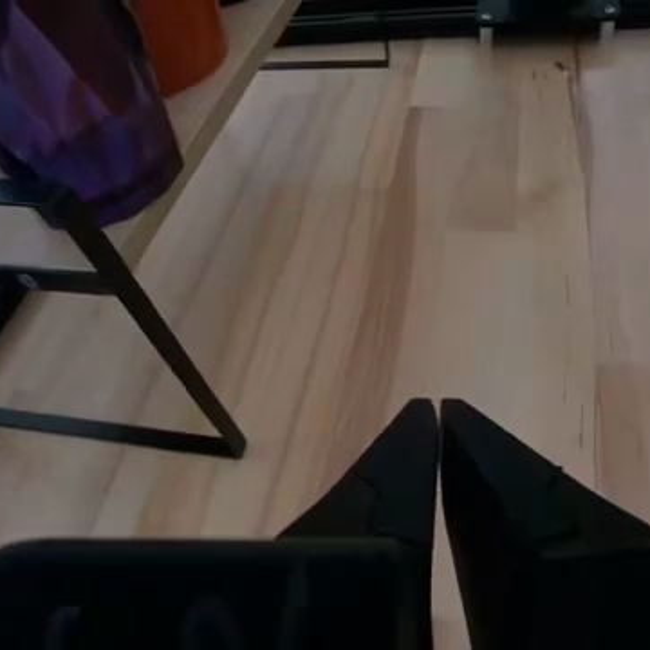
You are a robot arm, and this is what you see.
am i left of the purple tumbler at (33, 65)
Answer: no
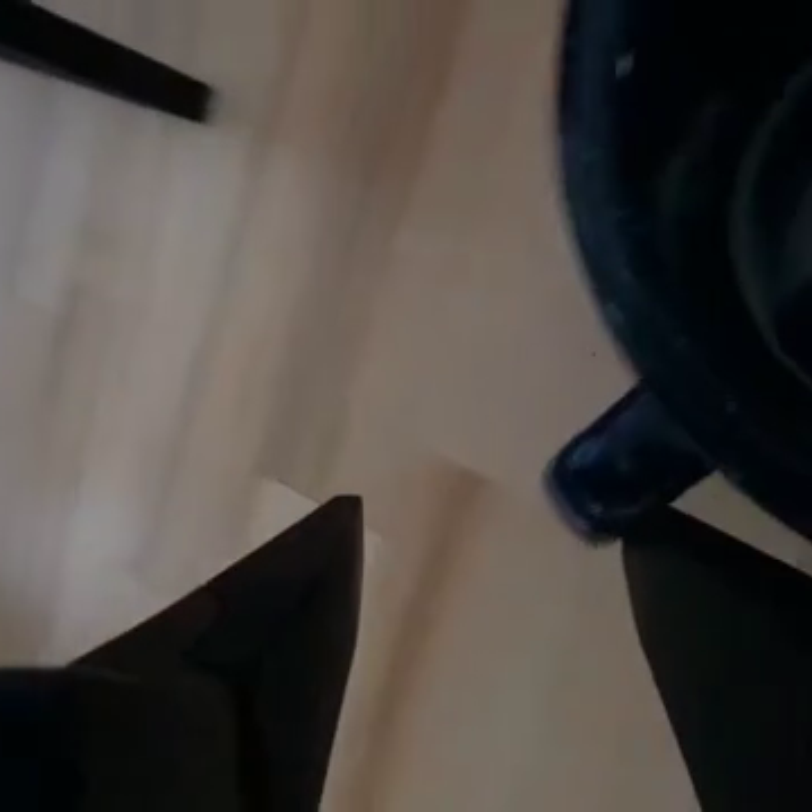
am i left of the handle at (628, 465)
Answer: yes
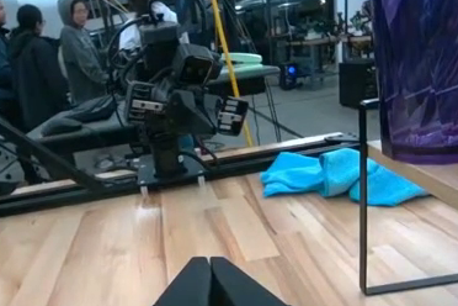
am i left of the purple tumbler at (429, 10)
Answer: yes
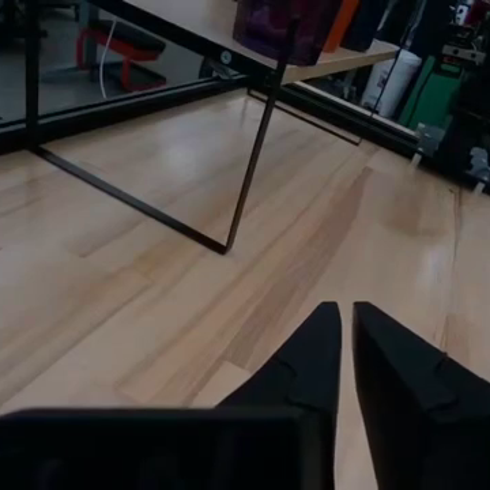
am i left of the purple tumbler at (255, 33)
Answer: no
